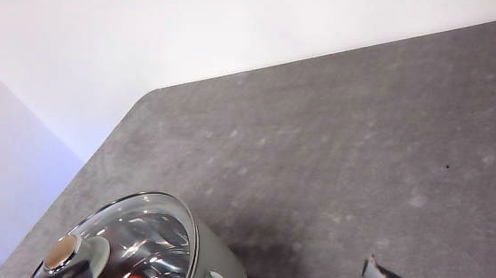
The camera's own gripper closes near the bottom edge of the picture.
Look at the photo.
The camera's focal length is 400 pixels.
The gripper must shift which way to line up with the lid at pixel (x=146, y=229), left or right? left
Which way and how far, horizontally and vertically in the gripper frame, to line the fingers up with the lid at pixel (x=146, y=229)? left 10.0 cm, down 15.0 cm
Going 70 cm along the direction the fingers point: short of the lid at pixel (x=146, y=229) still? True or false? false
